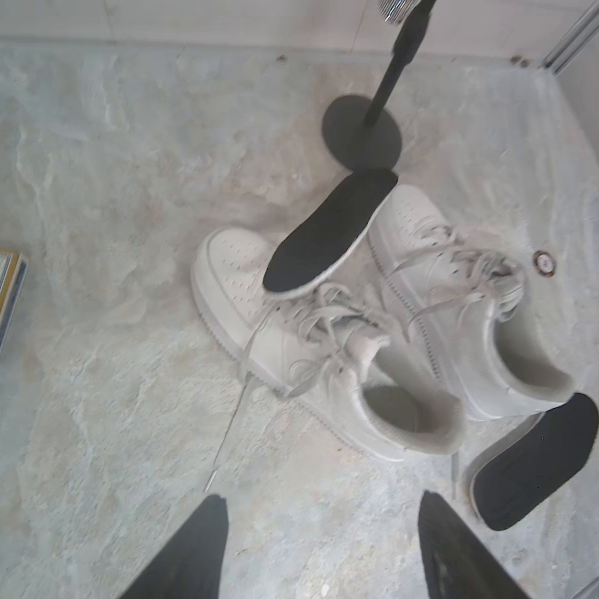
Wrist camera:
[request] To look directly at the white shoe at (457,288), should a person facing the camera head-on turn right or left?
[reply] left
[request] Is it true that the insole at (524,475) is anywhere but the right half of the image?
[reply] no
[request] With the picture turned half a revolution, where would the white shoe lie relative to the gripper, right or left?
[reply] left
[request] Pulling the insole to centre it in the picture: is the leading edge its right or left side?
[reply] left
